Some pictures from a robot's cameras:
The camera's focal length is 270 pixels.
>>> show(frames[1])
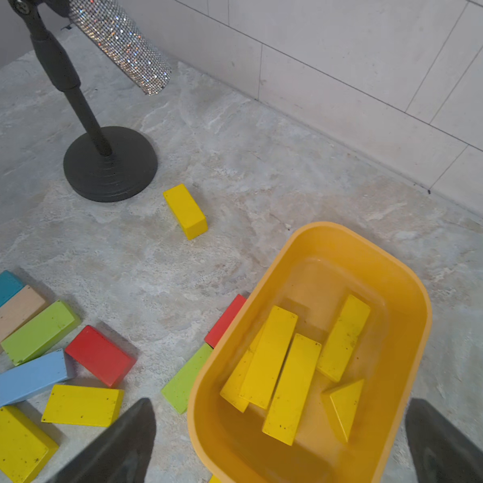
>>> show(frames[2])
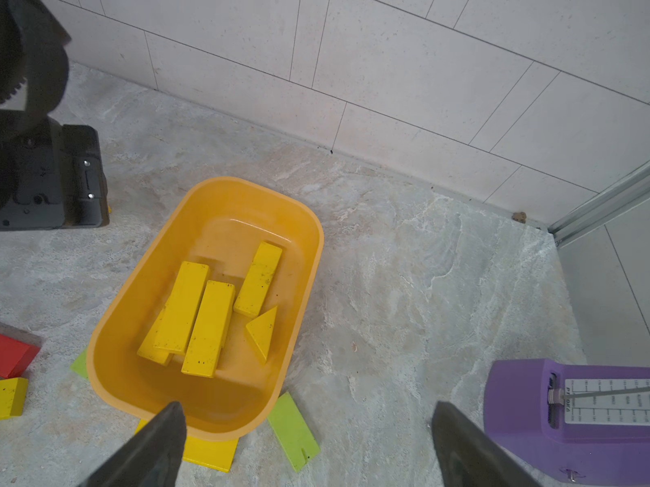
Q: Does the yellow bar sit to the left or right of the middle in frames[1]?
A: right
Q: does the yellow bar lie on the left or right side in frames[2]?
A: left
